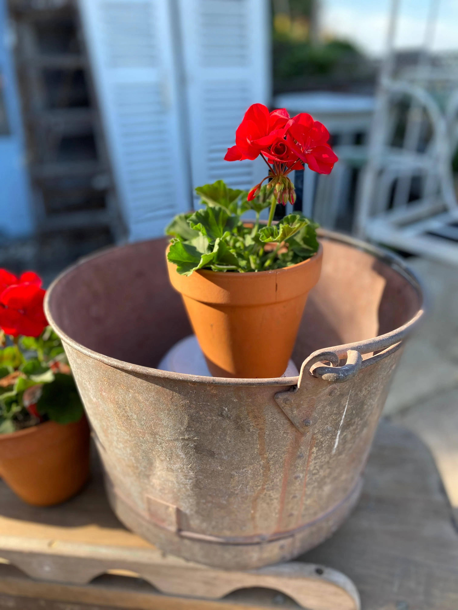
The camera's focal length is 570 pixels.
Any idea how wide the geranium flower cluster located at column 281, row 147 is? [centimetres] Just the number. 8.2
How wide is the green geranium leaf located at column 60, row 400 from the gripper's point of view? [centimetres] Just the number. 5.8
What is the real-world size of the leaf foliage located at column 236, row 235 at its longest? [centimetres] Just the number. 14.6
